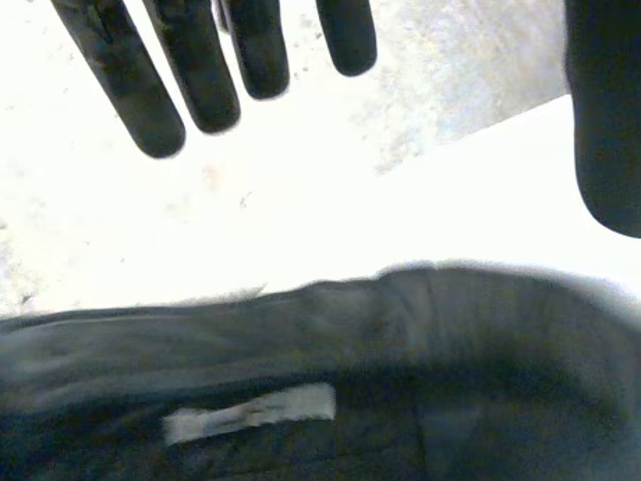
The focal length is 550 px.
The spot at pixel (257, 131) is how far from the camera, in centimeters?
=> 77.2 centimeters from the camera.
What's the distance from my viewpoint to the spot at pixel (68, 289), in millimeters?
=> Somewhere near 598 millimeters.
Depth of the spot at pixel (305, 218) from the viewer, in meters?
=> Around 0.793 meters.
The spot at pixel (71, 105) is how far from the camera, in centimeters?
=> I'd say 63.3 centimeters.
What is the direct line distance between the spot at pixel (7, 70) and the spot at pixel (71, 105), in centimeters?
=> That's roughly 7.2 centimeters.
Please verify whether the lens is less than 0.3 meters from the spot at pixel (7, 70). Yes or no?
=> No
